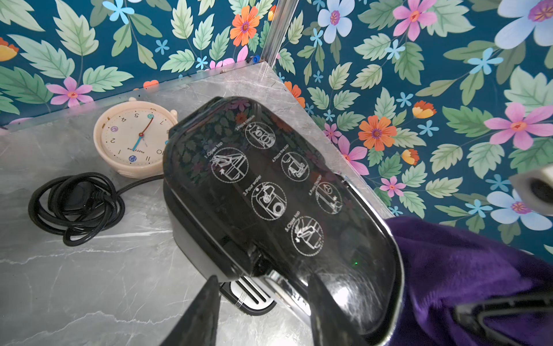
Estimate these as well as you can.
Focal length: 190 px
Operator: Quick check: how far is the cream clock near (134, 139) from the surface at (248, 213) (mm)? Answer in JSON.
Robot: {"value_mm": 300}
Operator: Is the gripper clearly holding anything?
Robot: No, its dark fingers are open at the bottom edge and nothing is clearly held between them.
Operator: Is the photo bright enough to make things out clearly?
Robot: Yes, the scene is well lit and the main objects are easy to make out.
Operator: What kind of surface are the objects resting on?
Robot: They are on a grey surface with a marble-like pattern of pale veins.
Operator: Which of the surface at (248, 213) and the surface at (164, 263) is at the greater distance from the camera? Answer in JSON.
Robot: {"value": "surface at (164, 263)"}
